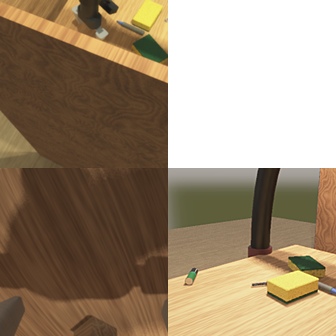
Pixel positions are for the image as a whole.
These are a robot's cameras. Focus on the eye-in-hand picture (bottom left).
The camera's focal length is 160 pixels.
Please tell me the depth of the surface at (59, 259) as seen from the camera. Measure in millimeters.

118 millimeters

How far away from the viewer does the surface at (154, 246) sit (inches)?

4.1 inches

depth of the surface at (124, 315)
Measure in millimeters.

135 millimeters

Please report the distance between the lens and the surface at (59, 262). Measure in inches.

4.7 inches

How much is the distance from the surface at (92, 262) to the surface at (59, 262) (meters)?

0.026 meters

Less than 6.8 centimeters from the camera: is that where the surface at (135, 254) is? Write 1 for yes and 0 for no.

0

